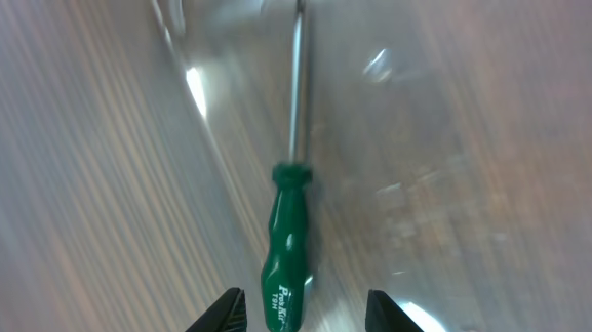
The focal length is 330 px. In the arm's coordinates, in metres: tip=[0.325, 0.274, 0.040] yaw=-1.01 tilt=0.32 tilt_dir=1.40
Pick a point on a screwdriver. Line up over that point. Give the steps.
Screwdriver: at (285, 264)
Spot straight below the gripper: (335, 240)
Error right in the picture ≈ -0.016 m
Error up in the picture ≈ -0.004 m
Picture right, in the arm's axes = (cos(yaw), sin(yaw)) = (cos(-1.01), sin(-1.01)) = (0.532, -0.847)
Picture up, in the arm's axes = (-sin(yaw), cos(yaw)) = (0.847, 0.532)
Move = error right * picture right + error up * picture up = -0.016 * (0.532, -0.847) + (-0.004) * (0.847, 0.532) = (-0.012, 0.011) m
New position = tip + move = (0.325, 0.274) + (-0.012, 0.011) = (0.313, 0.285) m
Length of the move = sqrt((-0.012)^2 + 0.011^2) = 0.016 m
Lined up to begin with (within 0.02 m)? 0.016 < 0.02, so yes
